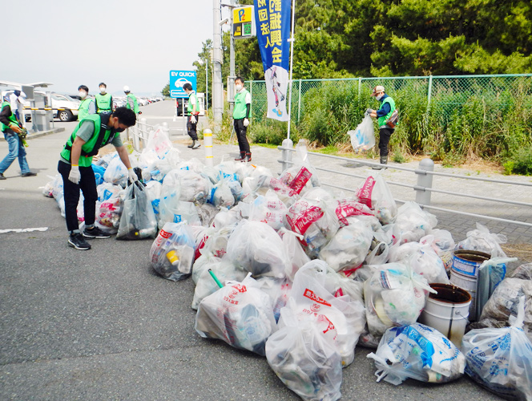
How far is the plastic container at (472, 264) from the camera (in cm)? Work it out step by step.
Edge pixels: (452, 259), (489, 259)
Real span ≈ 30.8 cm
Apparent span = 489 - 452 = 37 px
Focal length ≈ 410 px
Depth = focal length · real span / apparent span = 410 · 30.8 / 37 = 341.3 cm
